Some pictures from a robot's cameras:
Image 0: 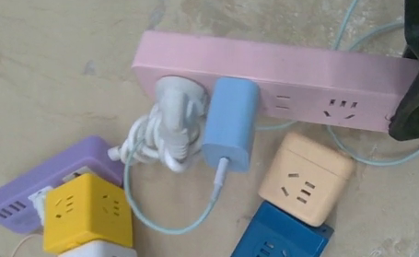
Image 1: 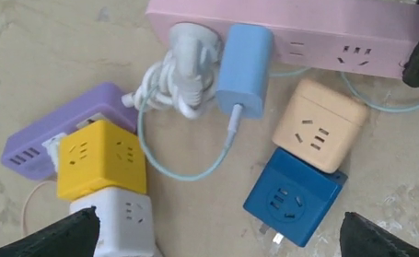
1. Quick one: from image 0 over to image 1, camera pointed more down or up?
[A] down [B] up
[A]
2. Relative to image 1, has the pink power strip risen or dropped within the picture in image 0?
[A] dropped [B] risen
[A]
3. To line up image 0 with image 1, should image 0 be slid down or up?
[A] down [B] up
[B]
